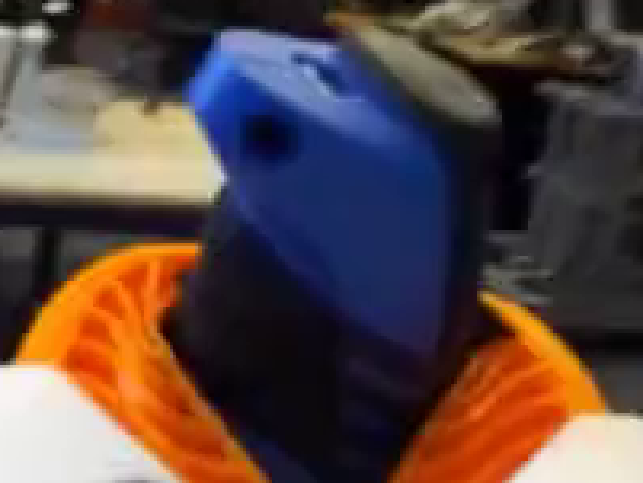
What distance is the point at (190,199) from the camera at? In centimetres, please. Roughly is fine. Approx. 228 centimetres.
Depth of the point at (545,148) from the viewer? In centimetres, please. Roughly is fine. Approx. 461 centimetres.
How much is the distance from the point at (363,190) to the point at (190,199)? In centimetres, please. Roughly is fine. Approx. 214 centimetres.
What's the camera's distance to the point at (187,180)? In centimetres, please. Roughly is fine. Approx. 239 centimetres.
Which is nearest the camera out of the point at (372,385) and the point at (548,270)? The point at (372,385).
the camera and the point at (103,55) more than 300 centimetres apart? Yes.
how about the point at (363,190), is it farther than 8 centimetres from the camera Yes.
